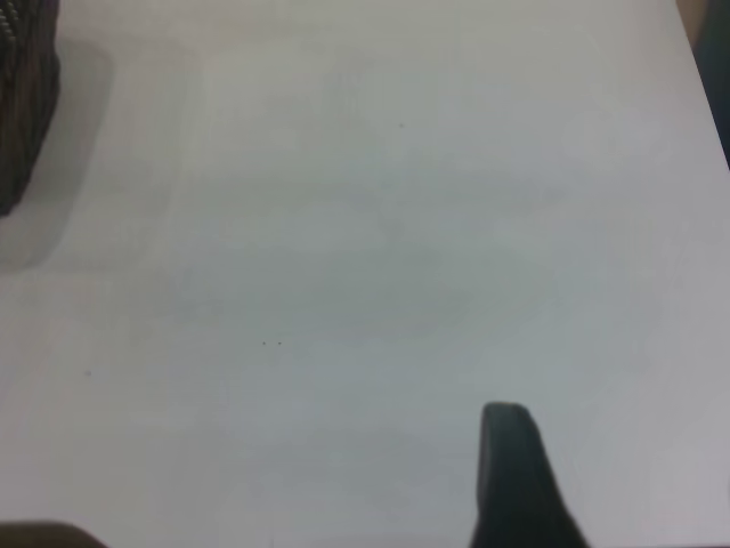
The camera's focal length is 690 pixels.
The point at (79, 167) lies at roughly 49 centimeters from the camera.
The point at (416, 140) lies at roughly 51 centimeters from the camera.
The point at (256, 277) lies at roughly 46 centimeters from the camera.
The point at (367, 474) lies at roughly 41 centimeters from the camera.
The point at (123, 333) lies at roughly 44 centimeters from the camera.
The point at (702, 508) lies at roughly 40 centimeters from the camera.
